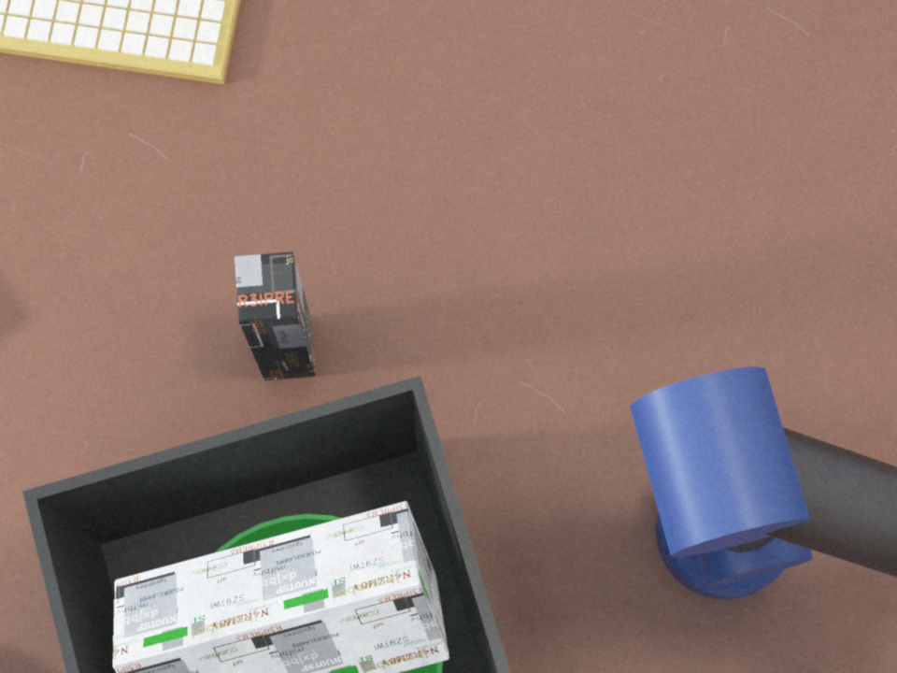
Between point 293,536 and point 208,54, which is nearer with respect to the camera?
point 293,536

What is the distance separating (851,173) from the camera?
1.39 m

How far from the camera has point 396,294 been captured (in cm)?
136.7

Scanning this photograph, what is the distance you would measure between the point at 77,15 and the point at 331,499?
1.438 feet

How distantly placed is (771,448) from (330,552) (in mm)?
296

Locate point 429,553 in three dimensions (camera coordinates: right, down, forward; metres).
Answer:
(-0.014, 0.162, 1.315)

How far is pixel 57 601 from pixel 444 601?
1.062ft

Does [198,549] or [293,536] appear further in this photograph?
[198,549]

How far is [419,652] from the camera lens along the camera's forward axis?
107.9 cm

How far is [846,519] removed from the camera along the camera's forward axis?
94.2 centimetres

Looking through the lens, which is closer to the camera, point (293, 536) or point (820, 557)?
point (293, 536)

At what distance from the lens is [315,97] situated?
140.7 centimetres

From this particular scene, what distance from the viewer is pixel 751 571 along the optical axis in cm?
119.6

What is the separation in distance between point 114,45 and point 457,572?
505mm

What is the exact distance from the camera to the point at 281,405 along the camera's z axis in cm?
134.6

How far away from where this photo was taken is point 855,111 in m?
1.41

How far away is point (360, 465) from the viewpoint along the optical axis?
132.2cm

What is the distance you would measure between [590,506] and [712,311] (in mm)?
180

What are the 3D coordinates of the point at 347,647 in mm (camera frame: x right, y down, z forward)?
(-61, 188, 1068)

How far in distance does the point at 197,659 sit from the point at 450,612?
0.952 feet

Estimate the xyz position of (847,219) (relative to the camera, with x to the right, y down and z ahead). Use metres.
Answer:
(0.312, -0.092, 1.384)
